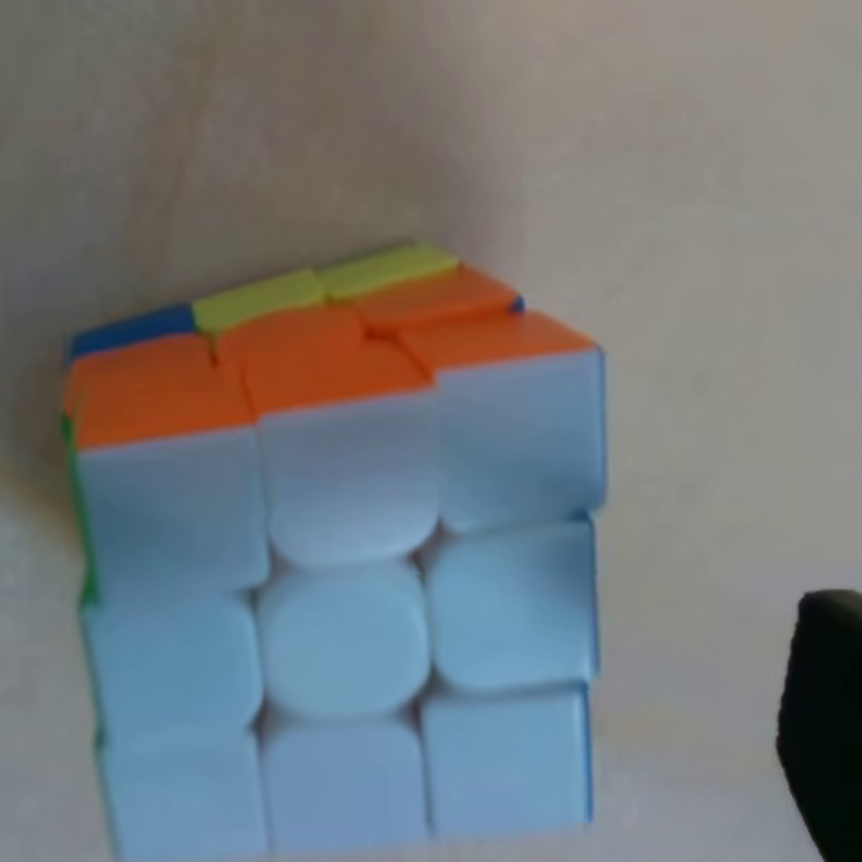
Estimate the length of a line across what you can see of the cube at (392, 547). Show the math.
Real span ~ 5.1 cm
Edges: (89, 575), (594, 529)
Apparent span = sqrt((594 - 89)**2 + (575 - 529)**2) = 507 px
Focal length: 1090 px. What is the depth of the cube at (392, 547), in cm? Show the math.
Depth = focal length * real span / apparent span = 1090 * 5.1 / 507 = 11.0 cm
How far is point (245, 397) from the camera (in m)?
0.11
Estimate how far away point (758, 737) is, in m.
0.20
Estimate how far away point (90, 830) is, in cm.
19.2
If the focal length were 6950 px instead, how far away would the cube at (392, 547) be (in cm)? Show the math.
Depth = focal length * real span / apparent span = 6950 * 5.1 / 507 = 69.9 cm
